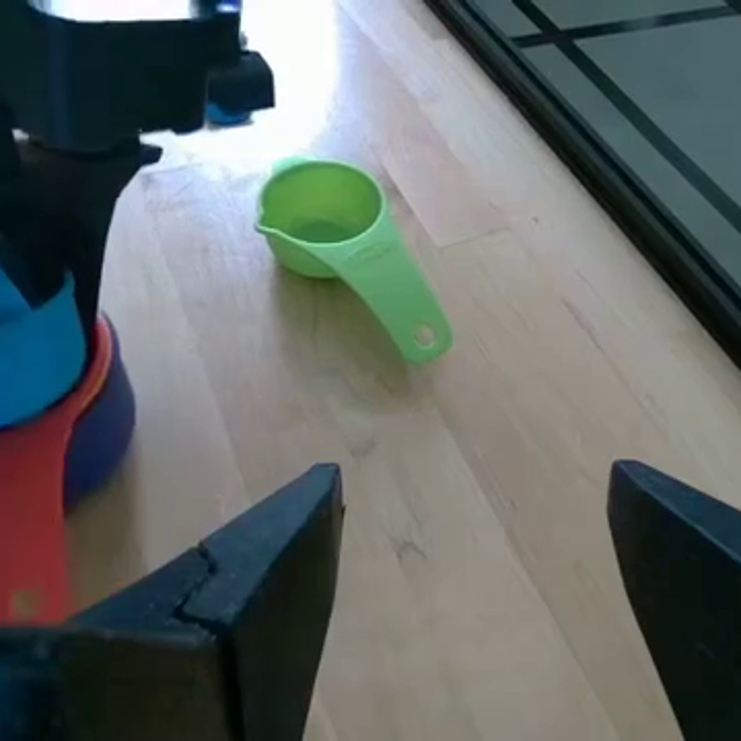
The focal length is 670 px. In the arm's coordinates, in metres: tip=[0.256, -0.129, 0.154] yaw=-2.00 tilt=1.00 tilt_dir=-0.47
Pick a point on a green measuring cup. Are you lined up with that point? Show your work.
Green measuring cup: pixel (326, 225)
Where the gripper would land if lowered vertically: (404, 694)
Gap right in the picture ~ -0.047 m
Gap up in the picture ~ 0.237 m
Picture right, in the arm's axes = (cos(yaw), sin(yaw)) = (cos(-2.00), sin(-2.00)) = (-0.416, -0.909)
Picture up, in the arm's axes = (-sin(yaw), cos(yaw)) = (0.909, -0.416)
Move = gap right * picture right + gap up * picture up = -0.047 * (-0.416, -0.909) + 0.237 * (0.909, -0.416) = (0.235, -0.056) m
New position = tip + move = (0.256, -0.129) + (0.235, -0.056) = (0.491, -0.185) m
Length of the move = sqrt(0.235**2 + (-0.056)**2) = 0.242 m
Lined up (within 0.02 m)? 0.242 >= 0.02, so no
